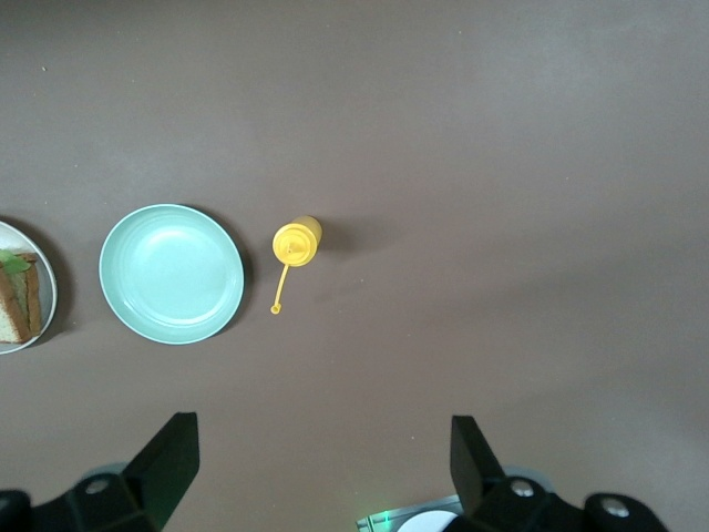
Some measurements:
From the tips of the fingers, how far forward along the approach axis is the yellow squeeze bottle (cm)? 30.3 centimetres
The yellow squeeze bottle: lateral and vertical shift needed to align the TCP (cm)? 5.1 centimetres left, then 5.4 centimetres up
